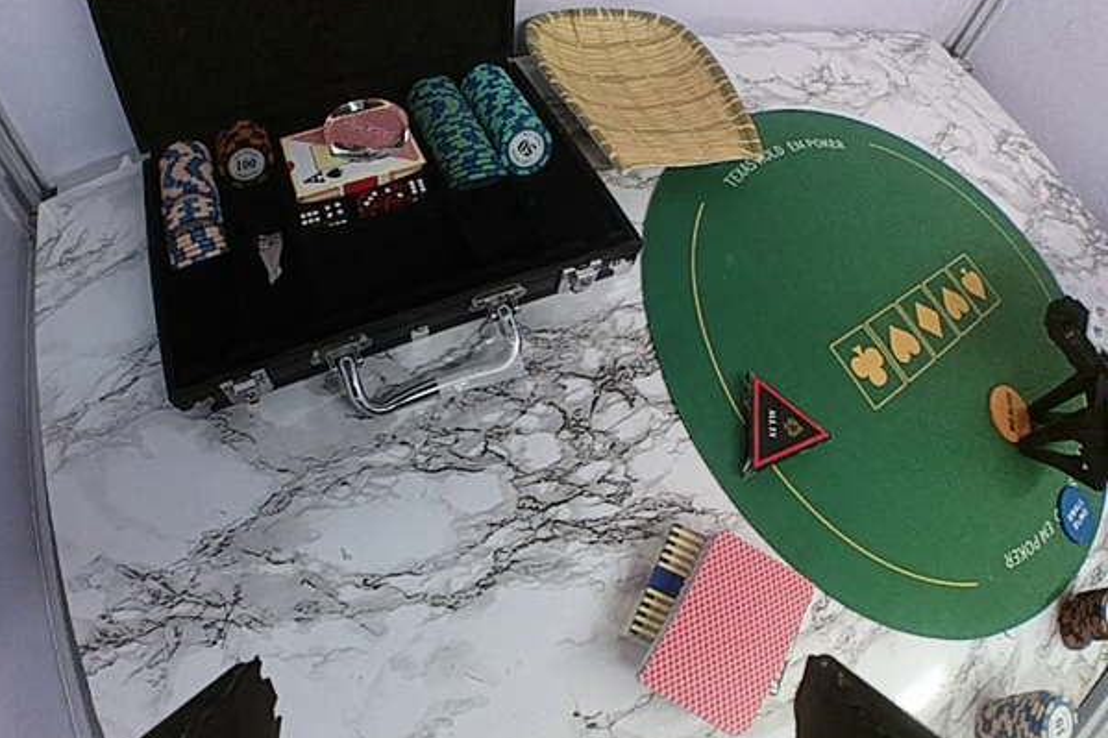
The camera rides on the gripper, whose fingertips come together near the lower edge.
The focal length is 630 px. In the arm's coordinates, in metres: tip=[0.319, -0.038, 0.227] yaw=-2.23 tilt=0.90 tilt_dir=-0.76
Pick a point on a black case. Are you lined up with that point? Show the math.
Black case: at (270, 24)
Spot straight below the gripper: (480, 681)
Offset right in the picture ≈ -0.156 m
Offset up in the picture ≈ 0.376 m
Picture right, in the arm's axes = (cos(yaw), sin(yaw)) = (cos(-2.23), sin(-2.23)) = (-0.612, -0.790)
Picture up, in the arm's axes = (-sin(yaw), cos(yaw)) = (0.790, -0.612)
Move = offset right × picture right + offset up × picture up = -0.156 × (-0.612, -0.790) + 0.376 × (0.790, -0.612) = (0.393, -0.107) m
Goal = tip + move = (0.319, -0.038) + (0.393, -0.107) = (0.712, -0.145) m
Length of the move = √(0.393² + (-0.107)²) = 0.407 m
Lined up (within 0.02 m)? 0.407 ≥ 0.02, so no
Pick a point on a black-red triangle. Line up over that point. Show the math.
Black-red triangle: at (785, 431)
Spot straight below the gripper: (480, 681)
Offset right in the picture ≈ 0.182 m
Offset up in the picture ≈ 0.137 m
Picture right, in the arm's axes = (cos(yaw), sin(yaw)) = (cos(-2.23), sin(-2.23)) = (-0.612, -0.790)
Picture up, in the arm's axes = (-sin(yaw), cos(yaw)) = (0.790, -0.612)
Move = offset right × picture right + offset up × picture up = 0.182 × (-0.612, -0.790) + 0.137 × (0.790, -0.612) = (-0.003, -0.228) m
Goal = tip + move = (0.319, -0.038) + (-0.003, -0.228) = (0.316, -0.266) m
Length of the move = √((-0.003)² + (-0.228)²) = 0.228 m
Lined up before moving (within 0.02 m)? 0.228 ≥ 0.02, so no
